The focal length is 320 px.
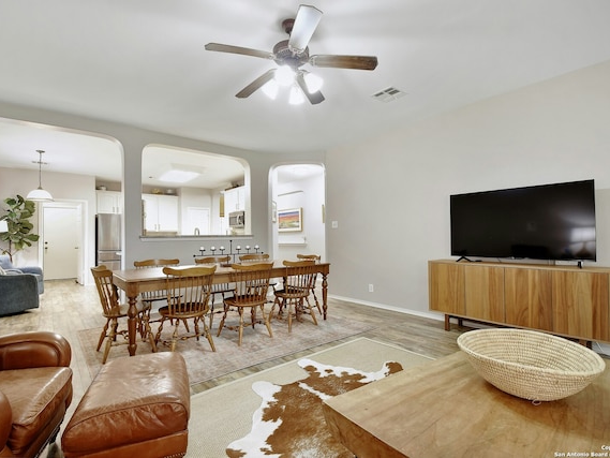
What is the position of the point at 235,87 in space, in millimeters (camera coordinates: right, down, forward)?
(-703, -1425, 3170)

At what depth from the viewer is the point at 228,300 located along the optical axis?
3.41m

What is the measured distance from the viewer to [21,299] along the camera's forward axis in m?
4.50

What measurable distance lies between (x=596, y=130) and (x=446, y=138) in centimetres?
139

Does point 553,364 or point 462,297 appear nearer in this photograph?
point 553,364

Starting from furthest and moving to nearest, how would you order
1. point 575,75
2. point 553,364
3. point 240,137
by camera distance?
point 240,137, point 575,75, point 553,364

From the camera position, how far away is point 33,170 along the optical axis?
22.4 ft

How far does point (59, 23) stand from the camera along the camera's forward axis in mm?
2187

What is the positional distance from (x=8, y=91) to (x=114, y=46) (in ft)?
5.42

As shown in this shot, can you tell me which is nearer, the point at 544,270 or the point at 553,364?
the point at 553,364

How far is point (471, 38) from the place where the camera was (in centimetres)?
241

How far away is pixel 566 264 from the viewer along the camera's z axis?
299 cm

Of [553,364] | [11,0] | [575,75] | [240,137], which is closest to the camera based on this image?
[553,364]

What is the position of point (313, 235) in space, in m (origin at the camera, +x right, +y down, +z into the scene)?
(0.21, 0.16, 7.70)

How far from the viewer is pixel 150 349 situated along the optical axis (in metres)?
3.06

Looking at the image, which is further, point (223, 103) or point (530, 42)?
point (223, 103)

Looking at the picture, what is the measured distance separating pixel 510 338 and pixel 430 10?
207 cm

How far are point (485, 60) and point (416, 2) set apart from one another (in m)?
1.09

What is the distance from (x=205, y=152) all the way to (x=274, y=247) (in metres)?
2.02

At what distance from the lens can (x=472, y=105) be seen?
145 inches

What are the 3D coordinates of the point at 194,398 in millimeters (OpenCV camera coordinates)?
(-731, 1121, 2080)

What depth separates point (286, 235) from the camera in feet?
27.7

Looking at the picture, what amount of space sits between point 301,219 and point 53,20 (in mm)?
6098
